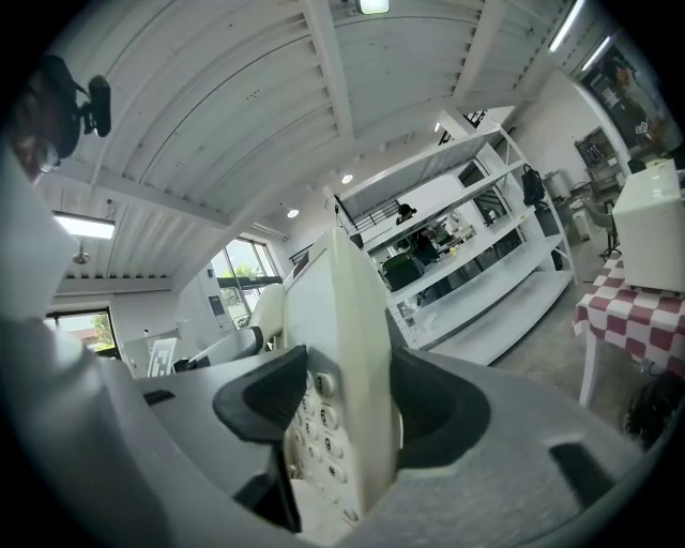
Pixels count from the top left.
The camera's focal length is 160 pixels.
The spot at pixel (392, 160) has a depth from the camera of 6.10m.
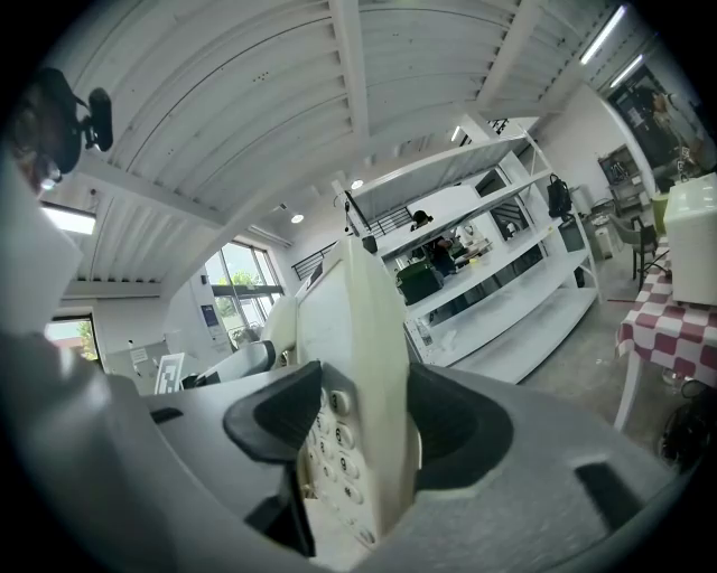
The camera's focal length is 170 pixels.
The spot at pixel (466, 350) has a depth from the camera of 0.94m.
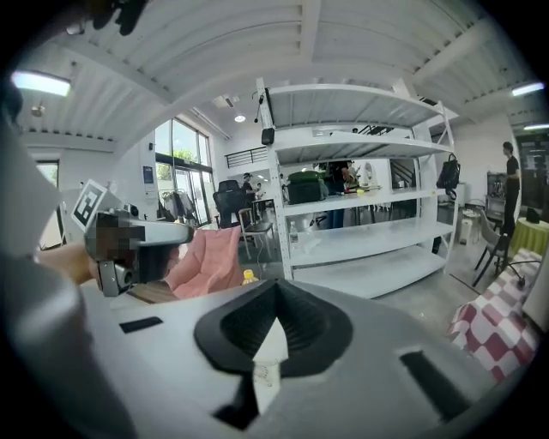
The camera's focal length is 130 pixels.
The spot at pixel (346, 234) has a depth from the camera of 1.23m.
